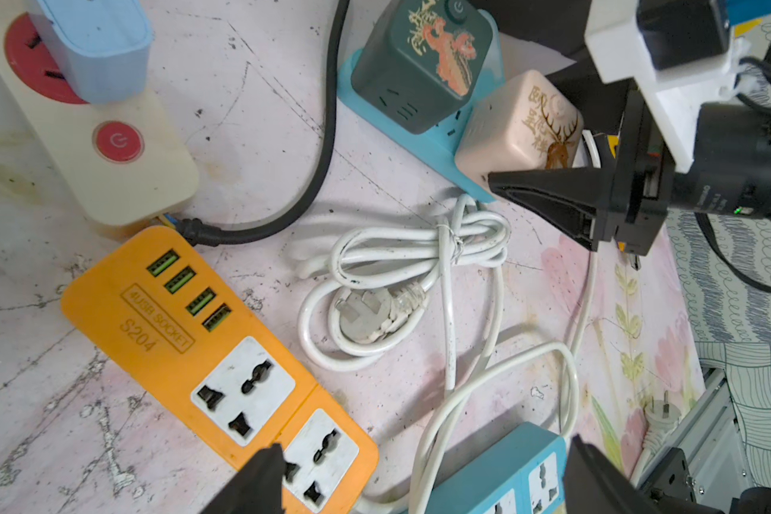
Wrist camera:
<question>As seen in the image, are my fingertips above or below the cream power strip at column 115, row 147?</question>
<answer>Below</answer>
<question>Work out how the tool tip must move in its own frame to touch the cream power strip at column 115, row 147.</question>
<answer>Left 130 mm, up 46 mm and forward 104 mm</answer>
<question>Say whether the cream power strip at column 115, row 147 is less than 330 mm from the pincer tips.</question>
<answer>Yes</answer>
